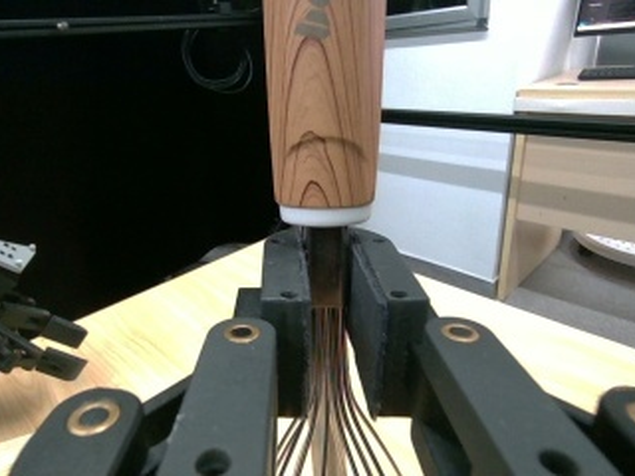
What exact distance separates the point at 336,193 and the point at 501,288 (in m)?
1.64

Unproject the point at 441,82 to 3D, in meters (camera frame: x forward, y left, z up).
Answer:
(1.476, -0.413, 0.523)

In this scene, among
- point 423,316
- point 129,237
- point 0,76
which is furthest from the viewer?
point 129,237

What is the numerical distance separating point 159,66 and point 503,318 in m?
1.36

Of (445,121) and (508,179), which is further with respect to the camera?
(508,179)

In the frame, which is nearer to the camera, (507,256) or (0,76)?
(0,76)

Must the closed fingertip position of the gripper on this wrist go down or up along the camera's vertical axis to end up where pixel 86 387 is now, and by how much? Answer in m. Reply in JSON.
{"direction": "down", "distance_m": 0.153}

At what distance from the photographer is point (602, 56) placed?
5.851ft

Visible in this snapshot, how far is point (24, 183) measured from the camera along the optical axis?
1225 millimetres

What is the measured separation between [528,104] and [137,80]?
1222 mm

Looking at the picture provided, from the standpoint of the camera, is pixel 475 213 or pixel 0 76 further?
pixel 475 213

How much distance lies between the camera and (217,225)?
1.82 meters

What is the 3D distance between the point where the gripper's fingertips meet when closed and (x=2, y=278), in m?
0.36

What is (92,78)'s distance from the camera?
1277 millimetres

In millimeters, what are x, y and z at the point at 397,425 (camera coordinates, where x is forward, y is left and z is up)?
(384, -70, -165)

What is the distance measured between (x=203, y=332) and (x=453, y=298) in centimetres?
32.1

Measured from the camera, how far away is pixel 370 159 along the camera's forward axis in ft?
0.32

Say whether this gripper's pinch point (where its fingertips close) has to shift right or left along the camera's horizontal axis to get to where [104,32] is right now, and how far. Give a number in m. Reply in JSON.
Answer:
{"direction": "left", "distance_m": 0.597}

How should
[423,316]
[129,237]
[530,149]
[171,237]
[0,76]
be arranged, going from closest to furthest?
1. [423,316]
2. [0,76]
3. [530,149]
4. [129,237]
5. [171,237]

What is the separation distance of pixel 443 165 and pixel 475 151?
5.11 inches

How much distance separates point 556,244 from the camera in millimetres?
1947

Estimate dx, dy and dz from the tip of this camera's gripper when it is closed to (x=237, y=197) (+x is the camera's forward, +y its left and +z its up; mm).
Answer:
(1725, 349, 181)

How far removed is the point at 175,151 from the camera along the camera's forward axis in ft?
5.15

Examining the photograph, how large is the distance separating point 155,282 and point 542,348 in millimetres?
1499

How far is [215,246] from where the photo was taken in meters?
1.86

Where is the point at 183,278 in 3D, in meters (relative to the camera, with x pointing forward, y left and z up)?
(0.656, 0.208, -0.063)

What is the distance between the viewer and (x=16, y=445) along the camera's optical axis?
373 mm
